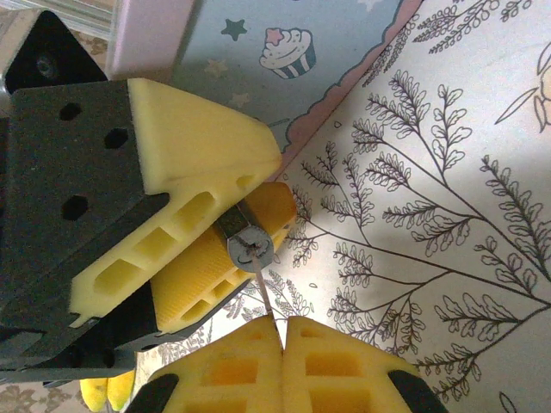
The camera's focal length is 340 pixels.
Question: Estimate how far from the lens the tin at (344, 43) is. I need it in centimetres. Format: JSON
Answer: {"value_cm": 10.2}

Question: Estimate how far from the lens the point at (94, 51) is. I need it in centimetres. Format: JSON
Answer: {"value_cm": 69.5}

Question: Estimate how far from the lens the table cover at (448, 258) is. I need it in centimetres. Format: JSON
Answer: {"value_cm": 8.1}

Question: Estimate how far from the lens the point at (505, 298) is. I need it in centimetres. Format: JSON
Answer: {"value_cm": 7.0}

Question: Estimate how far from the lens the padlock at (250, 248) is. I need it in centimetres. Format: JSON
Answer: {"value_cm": 9.9}

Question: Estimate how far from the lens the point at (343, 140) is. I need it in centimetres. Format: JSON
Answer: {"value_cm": 12.0}

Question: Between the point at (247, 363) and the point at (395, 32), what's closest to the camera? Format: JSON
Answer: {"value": "point at (247, 363)"}

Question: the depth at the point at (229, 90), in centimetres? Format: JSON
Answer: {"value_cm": 10.7}

